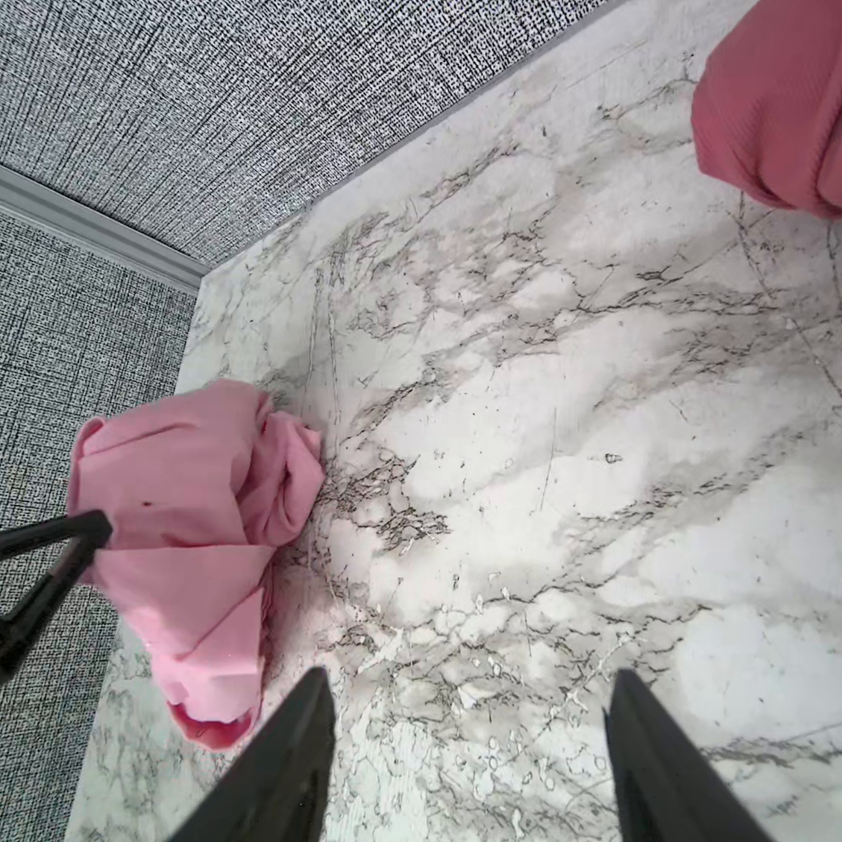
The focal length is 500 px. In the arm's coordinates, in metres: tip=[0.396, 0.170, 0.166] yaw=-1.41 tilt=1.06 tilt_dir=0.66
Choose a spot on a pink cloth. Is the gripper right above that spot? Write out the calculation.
Pink cloth: pixel (203, 476)
Where the gripper would land: (711, 668)
Offset right in the picture: about -0.281 m
Offset up in the picture: about 0.106 m
Picture right, in the arm's axes = (cos(yaw), sin(yaw)) = (cos(-1.41), sin(-1.41)) = (0.160, -0.987)
Picture up, in the arm's axes = (-sin(yaw), cos(yaw)) = (0.987, 0.160)
Move = offset right * picture right + offset up * picture up = -0.281 * (0.160, -0.987) + 0.106 * (0.987, 0.160) = (0.060, 0.294) m
Target = tip + move = (0.396, 0.170) + (0.060, 0.294) = (0.456, 0.464) m
Length of the move = sqrt(0.060^2 + 0.294^2) = 0.300 m
Lined up (within 0.02 m)? 0.300 >= 0.02, so no
